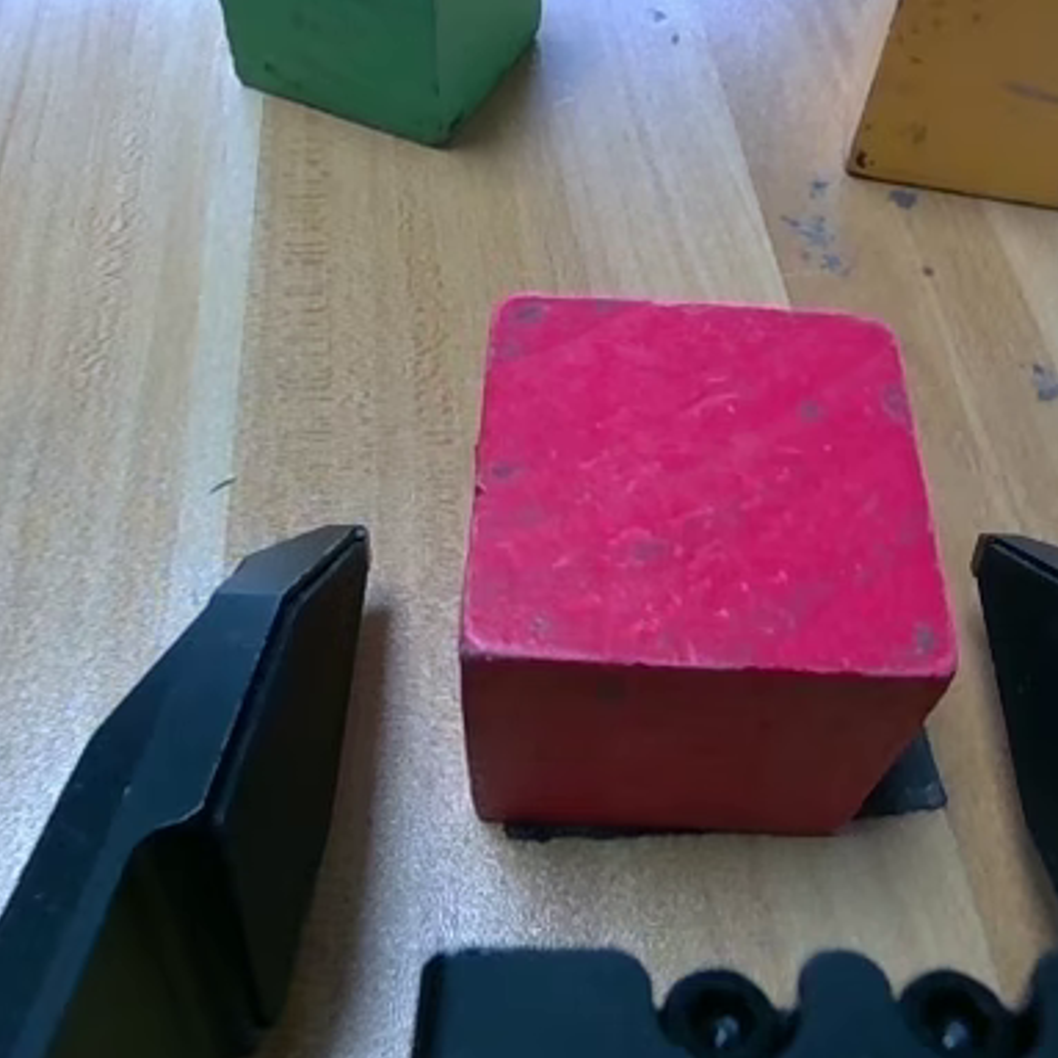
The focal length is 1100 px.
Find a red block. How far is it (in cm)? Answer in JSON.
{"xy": [711, 625], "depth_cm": 8.7}
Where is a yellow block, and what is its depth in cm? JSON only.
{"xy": [1028, 4], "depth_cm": 15.7}
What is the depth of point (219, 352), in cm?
15.4
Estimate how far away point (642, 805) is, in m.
0.111
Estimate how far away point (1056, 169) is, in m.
0.177
